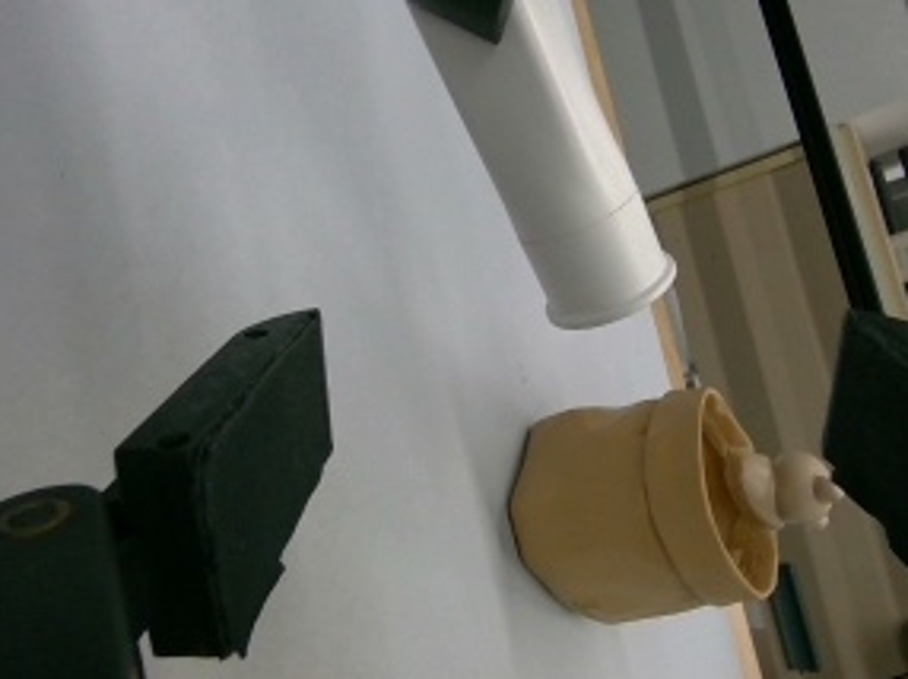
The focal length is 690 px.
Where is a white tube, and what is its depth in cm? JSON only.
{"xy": [519, 87], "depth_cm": 11.1}
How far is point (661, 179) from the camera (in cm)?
143.5
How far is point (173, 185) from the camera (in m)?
0.171
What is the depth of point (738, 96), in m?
1.353
